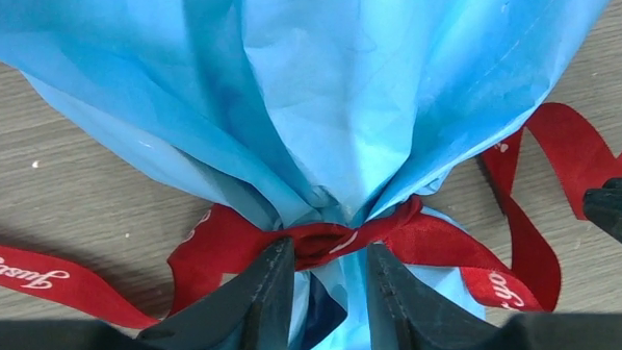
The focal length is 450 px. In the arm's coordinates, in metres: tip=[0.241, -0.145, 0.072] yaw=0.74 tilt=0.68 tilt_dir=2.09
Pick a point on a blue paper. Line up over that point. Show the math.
Blue paper: pixel (294, 75)
Going straight down, the gripper lands at: (326, 251)
Offset right in the image ≈ -0.012 m
Offset up in the image ≈ 0.055 m
Image right, in the arm's axes = (cos(yaw), sin(yaw)) = (cos(0.74), sin(0.74)) = (0.738, 0.674)
Image up, in the arm's axes = (-sin(yaw), cos(yaw)) = (-0.674, 0.738)
Move = offset right × image right + offset up × image up = -0.012 × (0.738, 0.674) + 0.055 × (-0.674, 0.738) = (-0.046, 0.033) m
Target = tip + move = (0.241, -0.145) + (-0.046, 0.033) = (0.195, -0.112) m
Length of the move = √((-0.046)² + 0.033²) = 0.057 m
Lined up already (within 0.02 m)? 0.057 ≥ 0.02, so no
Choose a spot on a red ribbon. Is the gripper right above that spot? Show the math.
Red ribbon: pixel (224, 244)
Going straight down, the gripper lands at: (326, 251)
Offset right in the image ≈ -0.034 m
Offset up in the image ≈ 0.000 m
Image right, in the arm's axes = (cos(yaw), sin(yaw)) = (cos(0.74), sin(0.74)) = (0.738, 0.674)
Image up, in the arm's axes = (-sin(yaw), cos(yaw)) = (-0.674, 0.738)
Move = offset right × image right + offset up × image up = -0.034 × (0.738, 0.674) + 0.000 × (-0.674, 0.738) = (-0.025, -0.023) m
Target = tip + move = (0.241, -0.145) + (-0.025, -0.023) = (0.216, -0.168) m
Length of the move = √((-0.025)² + (-0.023)²) = 0.034 m
Lined up (within 0.02 m)? 0.034 ≥ 0.02, so no
